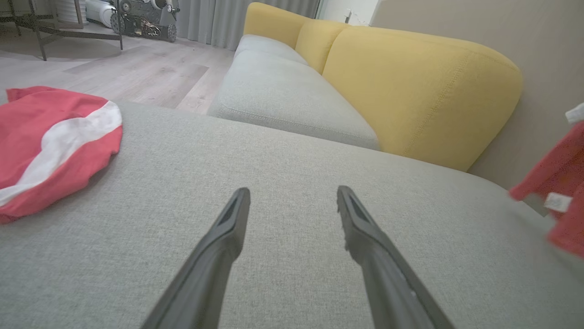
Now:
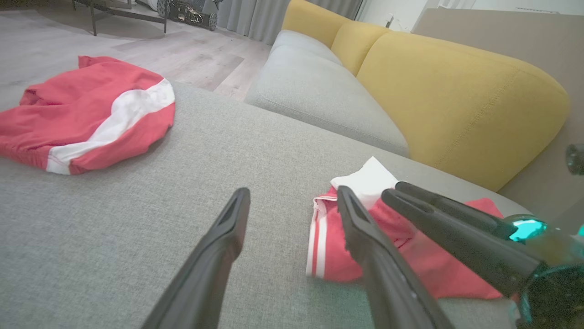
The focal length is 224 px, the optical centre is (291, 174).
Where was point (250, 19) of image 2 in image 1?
[210, 27]
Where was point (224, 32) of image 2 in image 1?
[185, 43]
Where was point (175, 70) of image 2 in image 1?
[135, 87]
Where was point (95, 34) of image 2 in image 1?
[44, 58]
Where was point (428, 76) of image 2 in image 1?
[388, 66]
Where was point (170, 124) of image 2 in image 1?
[115, 151]
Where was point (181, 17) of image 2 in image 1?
[138, 32]
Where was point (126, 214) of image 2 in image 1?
[64, 261]
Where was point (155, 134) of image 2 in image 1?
[96, 165]
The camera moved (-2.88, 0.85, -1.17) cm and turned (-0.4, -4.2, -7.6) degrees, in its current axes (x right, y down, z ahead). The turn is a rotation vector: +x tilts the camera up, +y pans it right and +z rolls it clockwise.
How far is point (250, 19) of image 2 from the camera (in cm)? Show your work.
Same point in image 1: (210, 27)
Lens distortion: small
With the camera's turn undone = (210, 27) rotated by (0.4, 4.2, 7.6) degrees = (247, 20)
Parallax in x = 247 − 250 = -3 px, too small to triangulate
Depth by eye ≈ 316.8 cm
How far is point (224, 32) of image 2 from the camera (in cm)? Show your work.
Same point in image 1: (185, 43)
Lens distortion: small
With the camera's turn undone = (185, 43) rotated by (0.4, 4.2, 7.6) degrees = (222, 33)
Parallax in x = 222 − 224 = -2 px, too small to triangulate
Depth by eye ≈ 294.2 cm
